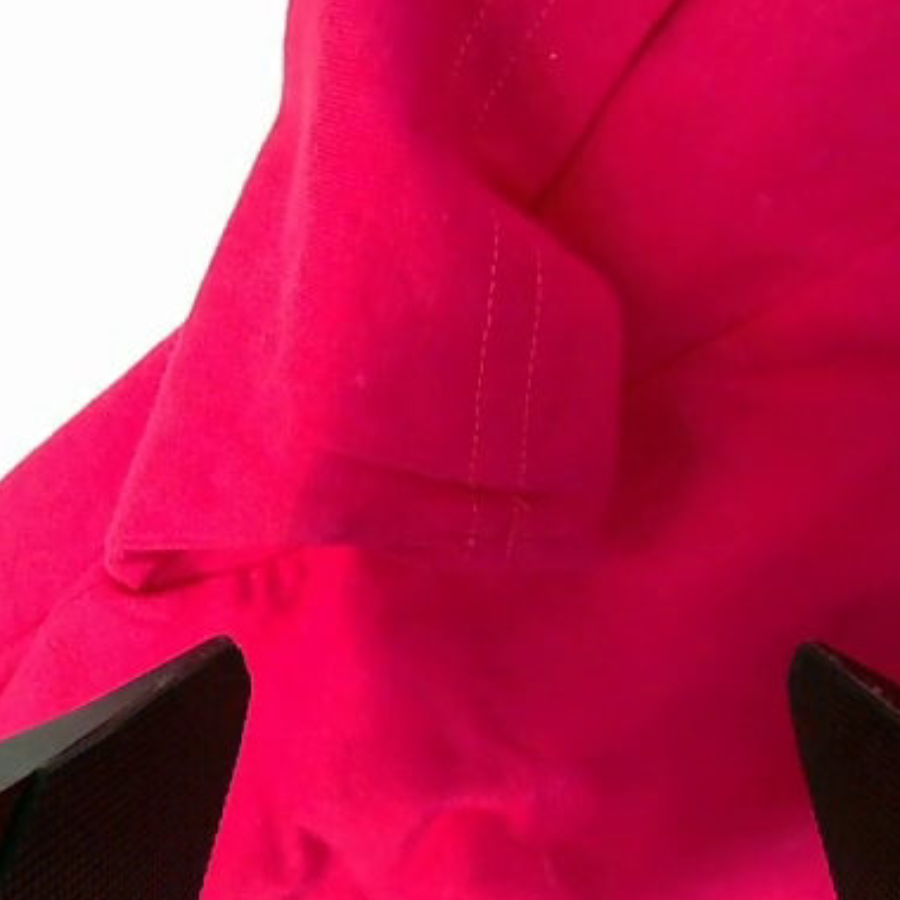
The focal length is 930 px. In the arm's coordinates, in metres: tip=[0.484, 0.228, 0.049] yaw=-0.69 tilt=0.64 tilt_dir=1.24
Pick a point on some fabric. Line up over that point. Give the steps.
Fabric: at (654, 335)
Spot straight below the gripper: (542, 616)
Error right in the picture ≈ 0.018 m
Error up in the picture ≈ 0.051 m
Picture right, in the arm's axes = (cos(yaw), sin(yaw)) = (cos(-0.69), sin(-0.69)) = (0.771, -0.637)
Picture up, in the arm's axes = (-sin(yaw), cos(yaw)) = (0.637, 0.771)
Move = error right × picture right + error up × picture up = 0.018 × (0.771, -0.637) + 0.051 × (0.637, 0.771) = (0.046, 0.028) m
Goal = tip + move = (0.484, 0.228) + (0.046, 0.028) = (0.530, 0.256) m
Distance to move = √(0.046² + 0.028²) = 0.054 m
Already lined up (within 0.02 m)? 0.054 ≥ 0.02, so no
